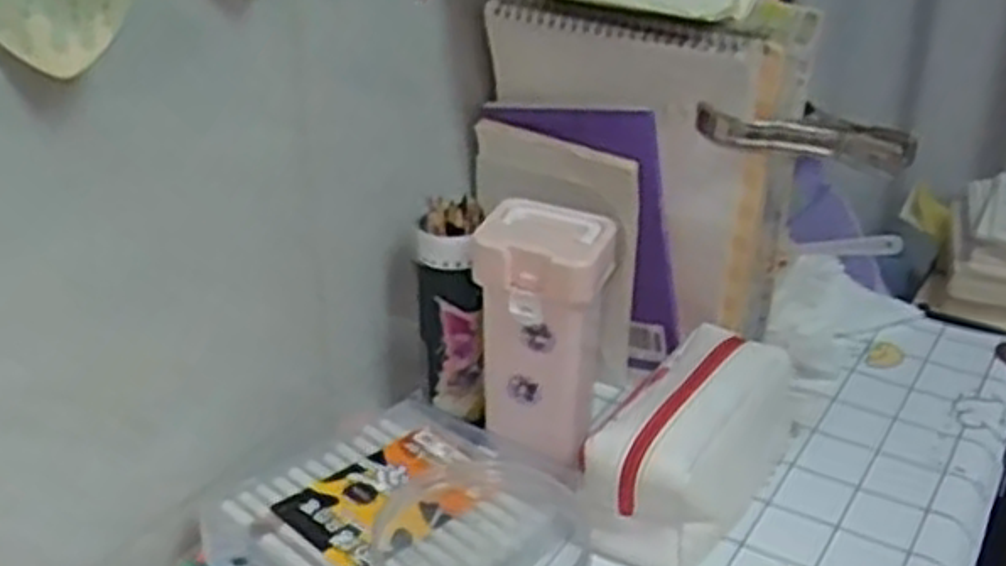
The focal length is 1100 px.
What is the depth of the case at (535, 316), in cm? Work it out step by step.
Opposite edges: (552, 205), (515, 445)
Real size ≈ 16.2 cm
Size in pixels = sqrt((552 - 515)^2 + (445 - 205)^2) = 243 px
Distance from the camera = focal length * real size / size in pixels = 1100 * 16.2 / 243 = 73.3 cm
